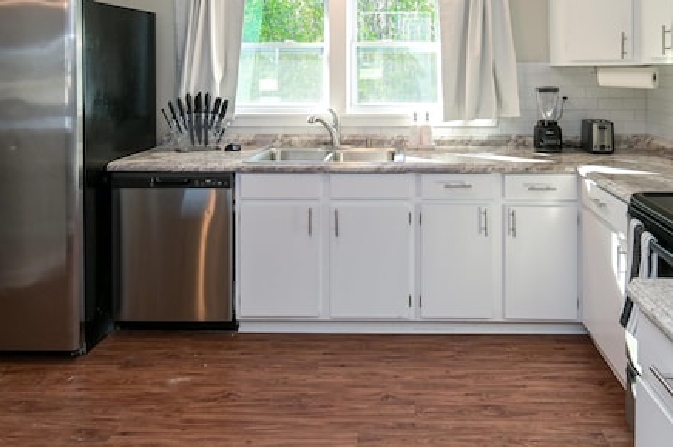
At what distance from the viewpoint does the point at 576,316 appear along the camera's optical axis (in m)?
3.93

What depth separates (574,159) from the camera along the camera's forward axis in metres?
4.05

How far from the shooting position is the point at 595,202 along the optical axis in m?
3.55

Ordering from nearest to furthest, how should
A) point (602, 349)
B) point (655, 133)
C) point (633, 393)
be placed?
point (633, 393)
point (602, 349)
point (655, 133)

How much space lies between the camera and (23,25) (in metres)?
3.61

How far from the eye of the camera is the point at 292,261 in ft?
13.4

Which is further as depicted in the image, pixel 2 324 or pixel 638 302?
pixel 2 324

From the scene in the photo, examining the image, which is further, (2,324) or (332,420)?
(2,324)

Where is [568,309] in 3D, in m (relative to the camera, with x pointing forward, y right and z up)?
(3.94, 1.16, -0.43)

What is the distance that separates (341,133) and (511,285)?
139 cm

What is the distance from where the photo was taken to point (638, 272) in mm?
2617

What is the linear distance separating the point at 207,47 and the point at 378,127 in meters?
1.09

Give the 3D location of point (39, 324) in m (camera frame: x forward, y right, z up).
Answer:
(3.82, -1.37, -0.46)

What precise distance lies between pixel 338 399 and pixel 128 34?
7.44 ft

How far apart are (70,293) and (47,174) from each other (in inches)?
22.0

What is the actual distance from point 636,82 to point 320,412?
223 cm

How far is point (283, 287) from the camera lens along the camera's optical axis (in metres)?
4.10

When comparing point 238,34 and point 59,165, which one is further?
point 238,34

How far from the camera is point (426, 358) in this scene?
3756 mm

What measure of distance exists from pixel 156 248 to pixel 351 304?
1.01m

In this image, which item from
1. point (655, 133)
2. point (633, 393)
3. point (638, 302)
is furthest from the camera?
point (655, 133)

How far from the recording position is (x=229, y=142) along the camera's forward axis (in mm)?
4766

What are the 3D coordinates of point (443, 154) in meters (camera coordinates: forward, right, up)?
(4.36, 0.59, 0.38)
